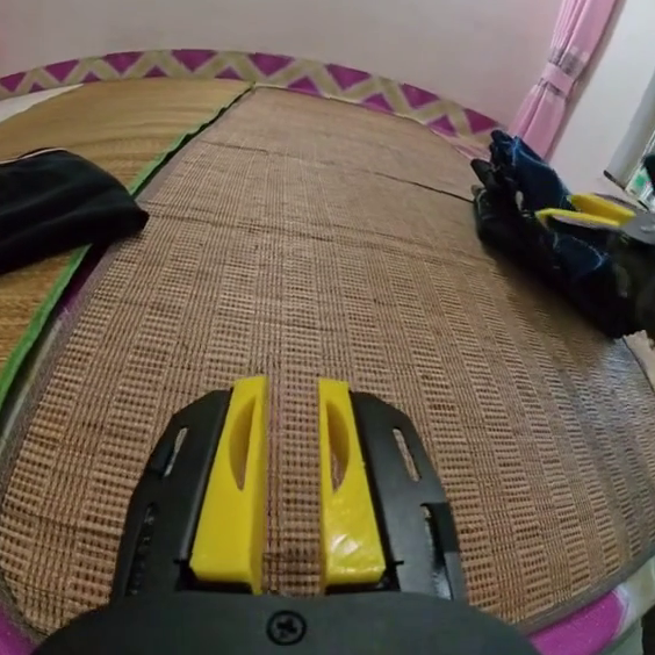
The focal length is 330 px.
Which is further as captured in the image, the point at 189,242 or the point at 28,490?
the point at 189,242

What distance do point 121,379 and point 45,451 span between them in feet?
0.27

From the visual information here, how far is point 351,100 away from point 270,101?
2.271 feet

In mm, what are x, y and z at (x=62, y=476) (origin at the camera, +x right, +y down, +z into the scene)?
(-179, 95, 157)

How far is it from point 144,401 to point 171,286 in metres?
0.14

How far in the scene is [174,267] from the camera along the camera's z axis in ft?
1.07

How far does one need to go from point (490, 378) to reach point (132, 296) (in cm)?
38.1

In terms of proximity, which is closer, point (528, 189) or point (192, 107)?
point (528, 189)

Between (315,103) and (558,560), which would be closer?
(558,560)

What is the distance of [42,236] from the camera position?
0.26 m

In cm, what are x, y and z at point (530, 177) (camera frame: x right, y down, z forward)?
(34.8, -26.6, 47.9)

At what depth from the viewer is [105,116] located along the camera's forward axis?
2.337ft

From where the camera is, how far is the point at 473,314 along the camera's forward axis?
40.8 centimetres

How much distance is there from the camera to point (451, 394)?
30.2 centimetres

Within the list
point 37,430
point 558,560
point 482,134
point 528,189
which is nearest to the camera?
point 37,430

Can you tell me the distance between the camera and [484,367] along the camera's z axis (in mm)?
342

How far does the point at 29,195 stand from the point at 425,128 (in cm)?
181.0

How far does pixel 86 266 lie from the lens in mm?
292

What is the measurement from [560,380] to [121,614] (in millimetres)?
479

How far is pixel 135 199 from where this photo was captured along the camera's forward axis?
0.40 m

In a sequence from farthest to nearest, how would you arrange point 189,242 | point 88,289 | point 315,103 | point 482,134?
1. point 482,134
2. point 315,103
3. point 189,242
4. point 88,289

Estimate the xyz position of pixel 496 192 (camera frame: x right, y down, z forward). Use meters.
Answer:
(0.304, -0.249, 0.529)

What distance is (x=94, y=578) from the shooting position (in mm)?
123
